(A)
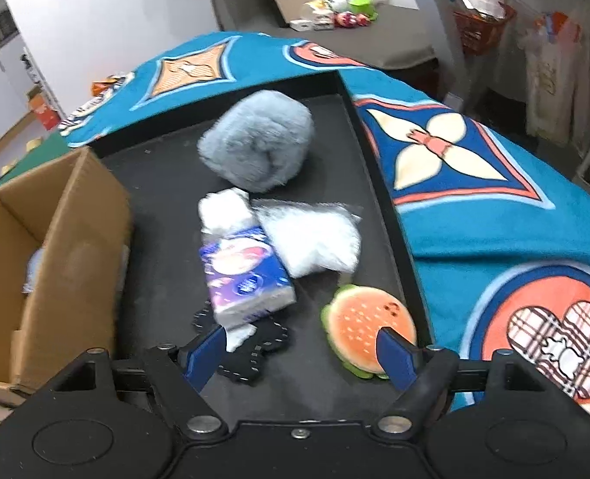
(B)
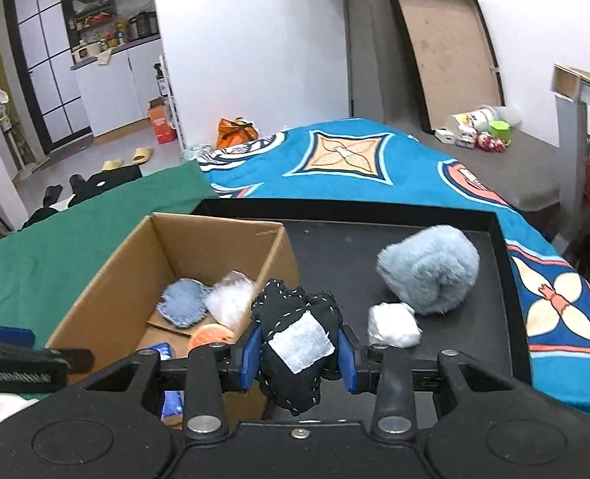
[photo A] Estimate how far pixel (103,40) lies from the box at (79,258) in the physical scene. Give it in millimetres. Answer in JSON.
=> {"answer_mm": 1379}
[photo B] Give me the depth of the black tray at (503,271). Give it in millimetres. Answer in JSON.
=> {"answer_mm": 283}
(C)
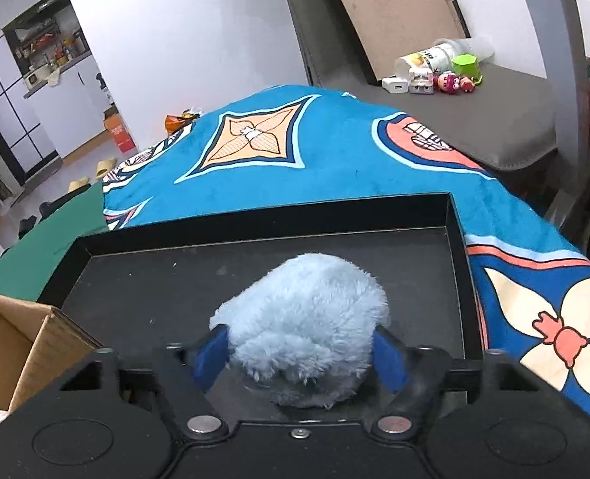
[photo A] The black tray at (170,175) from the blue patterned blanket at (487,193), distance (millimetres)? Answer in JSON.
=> {"answer_mm": 295}
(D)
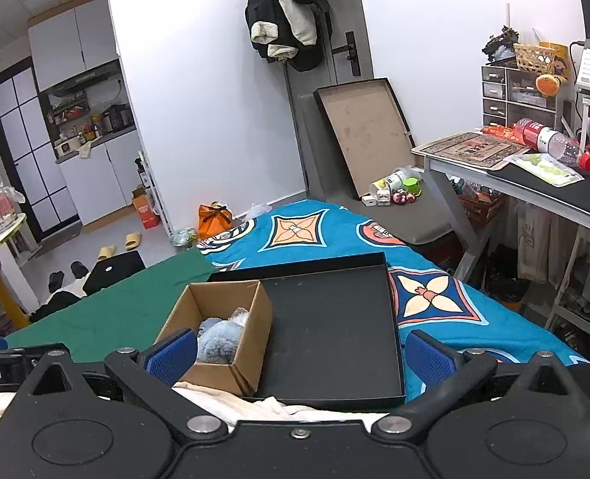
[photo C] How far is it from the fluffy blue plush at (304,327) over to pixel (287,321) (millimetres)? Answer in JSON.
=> {"answer_mm": 7}
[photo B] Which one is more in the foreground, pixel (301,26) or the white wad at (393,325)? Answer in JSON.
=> {"answer": "white wad at (393,325)"}
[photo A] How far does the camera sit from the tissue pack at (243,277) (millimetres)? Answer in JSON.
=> {"answer_mm": 190}
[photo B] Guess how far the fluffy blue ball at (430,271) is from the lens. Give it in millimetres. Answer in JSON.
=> {"answer_mm": 240}
